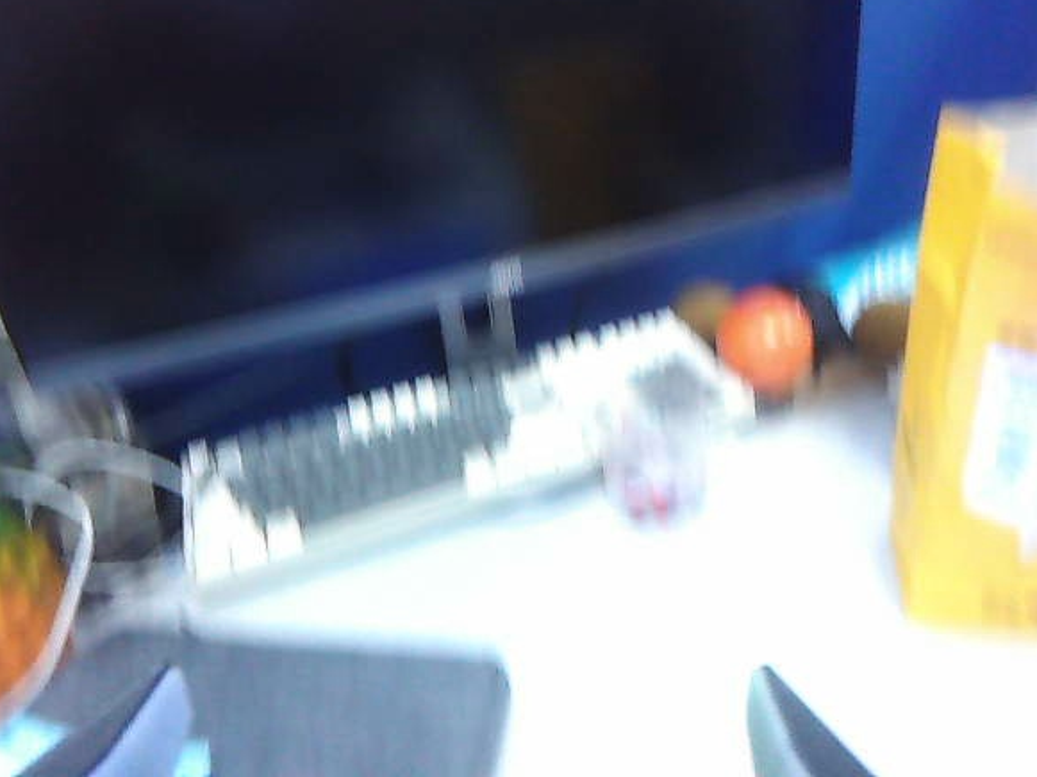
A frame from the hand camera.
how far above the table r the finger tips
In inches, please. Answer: 11.7
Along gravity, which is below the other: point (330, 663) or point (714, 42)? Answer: point (330, 663)
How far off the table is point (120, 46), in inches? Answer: 14.0
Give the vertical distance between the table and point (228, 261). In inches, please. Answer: 8.8
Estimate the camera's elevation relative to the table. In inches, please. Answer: 14.6
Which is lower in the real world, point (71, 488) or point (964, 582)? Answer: point (964, 582)
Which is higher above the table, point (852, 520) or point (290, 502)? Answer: point (290, 502)
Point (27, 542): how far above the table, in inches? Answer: 4.0
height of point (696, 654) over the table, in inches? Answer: 0.0
